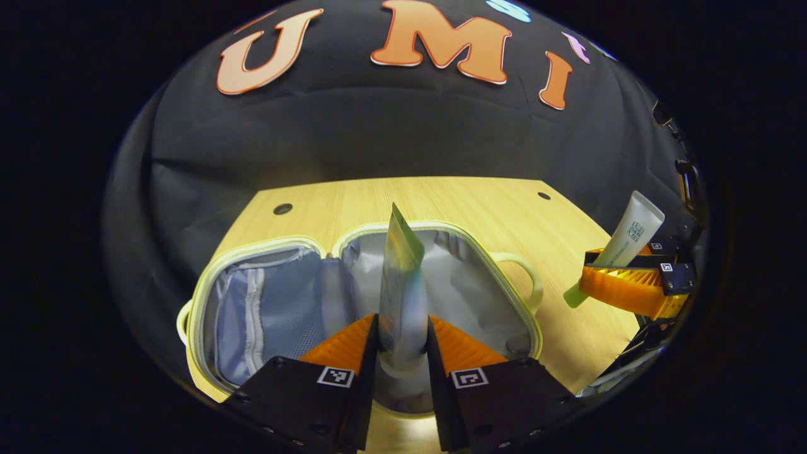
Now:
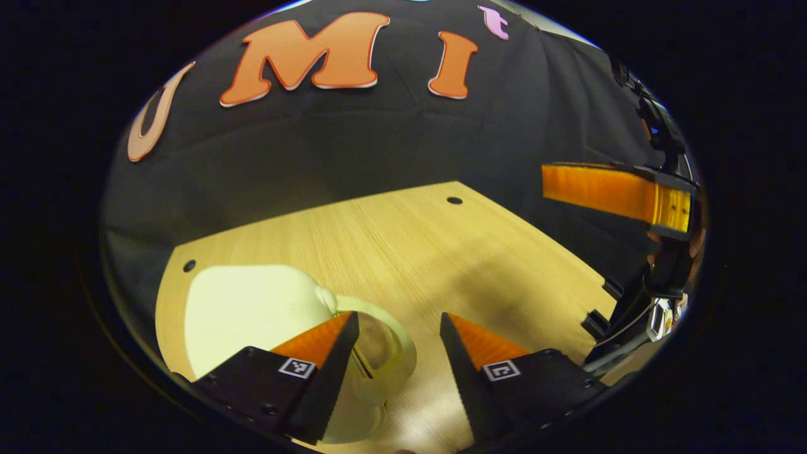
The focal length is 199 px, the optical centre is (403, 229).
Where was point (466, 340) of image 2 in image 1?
on the gripper
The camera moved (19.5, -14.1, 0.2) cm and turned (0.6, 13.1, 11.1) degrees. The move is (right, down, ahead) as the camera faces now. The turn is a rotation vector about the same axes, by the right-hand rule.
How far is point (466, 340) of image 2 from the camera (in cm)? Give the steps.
In image 1: it moves with the camera, so can't triangulate
Estimated depth ≈ 9.8 cm
